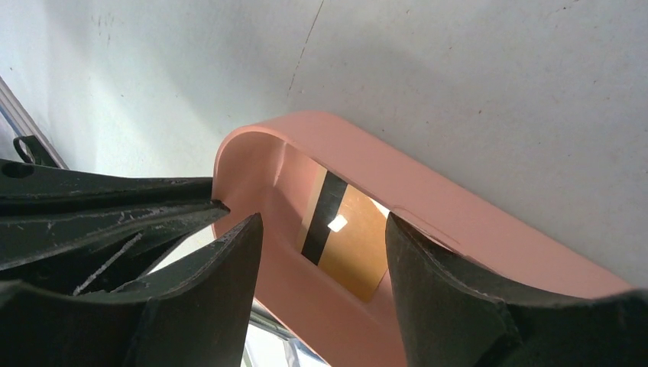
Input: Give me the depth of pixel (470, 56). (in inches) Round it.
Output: About 4 in
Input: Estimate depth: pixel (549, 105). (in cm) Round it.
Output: About 11 cm
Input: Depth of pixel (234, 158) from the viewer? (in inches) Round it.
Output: About 6 in
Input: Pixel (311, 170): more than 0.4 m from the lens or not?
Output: No
